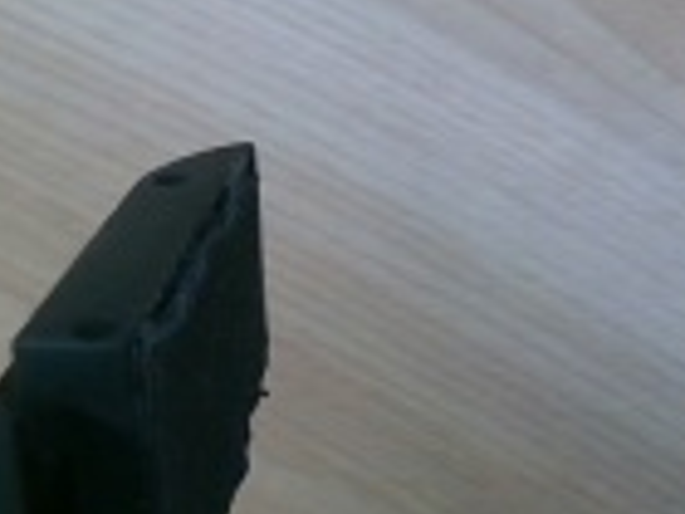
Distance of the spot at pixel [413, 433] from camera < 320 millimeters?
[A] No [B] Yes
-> B
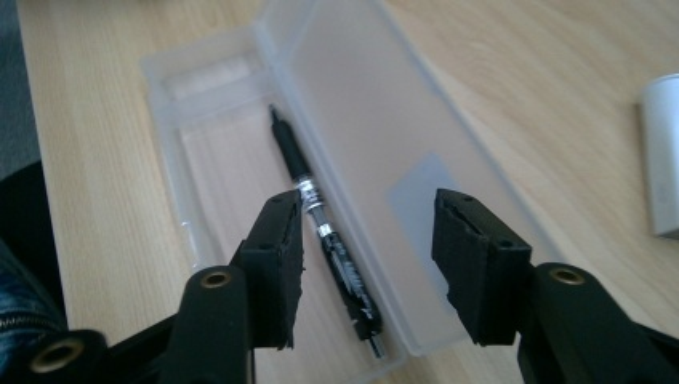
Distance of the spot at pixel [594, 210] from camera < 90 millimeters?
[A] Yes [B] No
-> B
